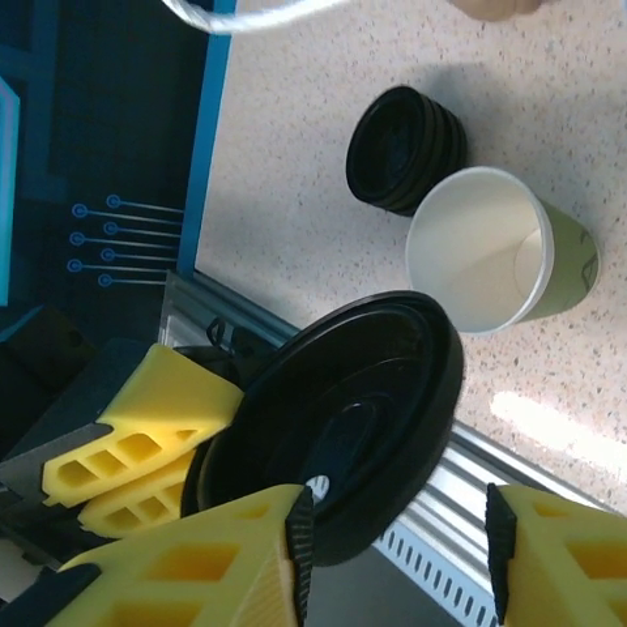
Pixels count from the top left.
### Which statement about distance from the camera is true: the black lid at pixel 350,408 is nearer or the paper cup at pixel 503,260 is nearer?
the black lid is nearer

### Which way does the black lid at pixel 350,408 slide in the picture if it's pulled away from the paper cup at pixel 503,260, right or left?
left

### Suppose a person claims the paper cup at pixel 503,260 is farther from the lens than the black lid at pixel 350,408. Is that person right or wrong?
right

### If this photo were flipped top-to-bottom, which side of the paper cup at pixel 503,260 would the black lid at pixel 350,408 be on: left or right?
left

